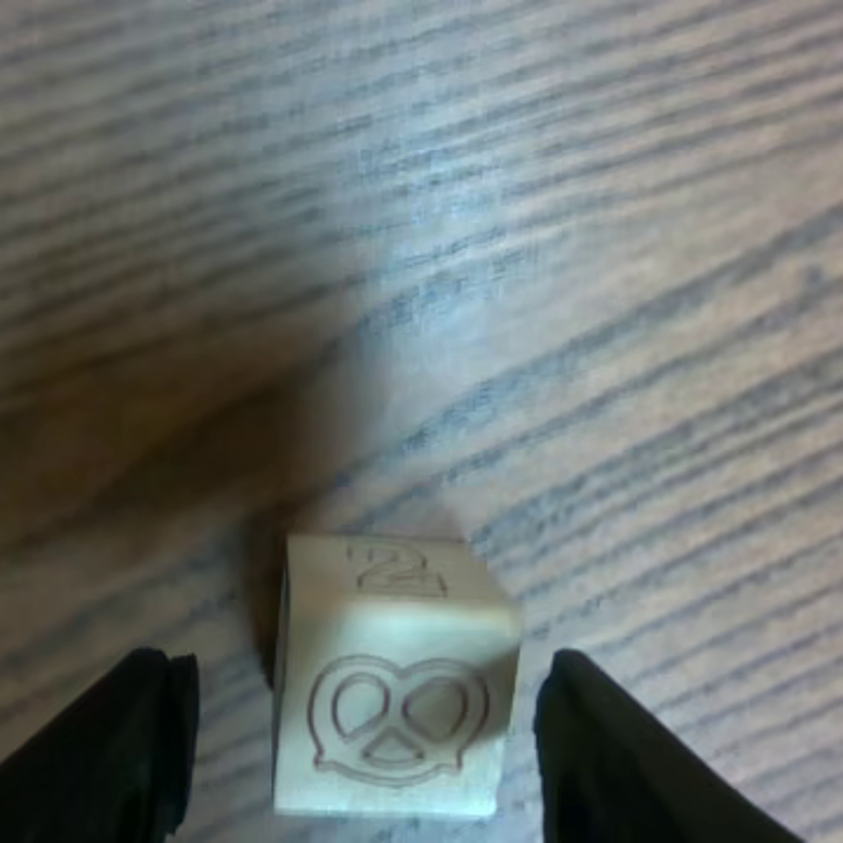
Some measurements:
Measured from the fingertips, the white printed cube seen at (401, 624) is 0.5 inches away.
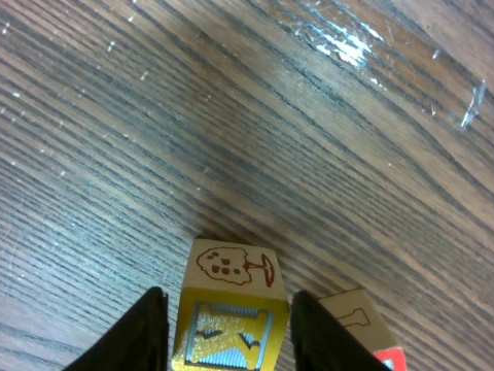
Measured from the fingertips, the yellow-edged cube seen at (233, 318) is 0.2 inches away.
